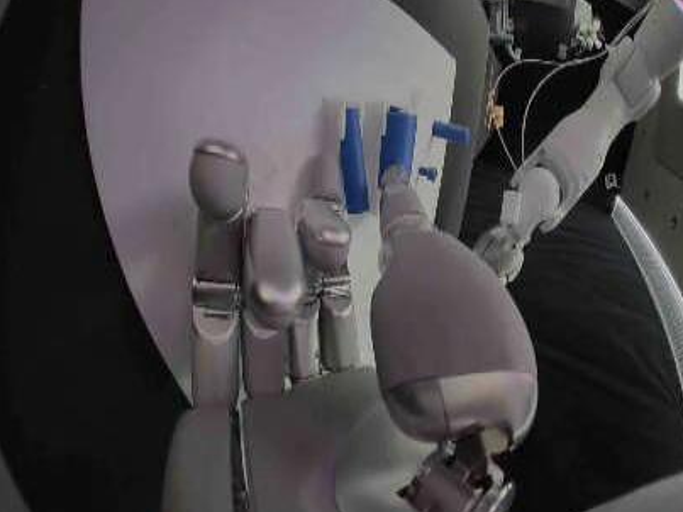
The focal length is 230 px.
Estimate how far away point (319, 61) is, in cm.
10.5
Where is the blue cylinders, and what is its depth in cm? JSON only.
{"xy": [397, 143], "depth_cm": 14.0}
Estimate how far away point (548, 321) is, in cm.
98.5
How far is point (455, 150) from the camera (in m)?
0.388
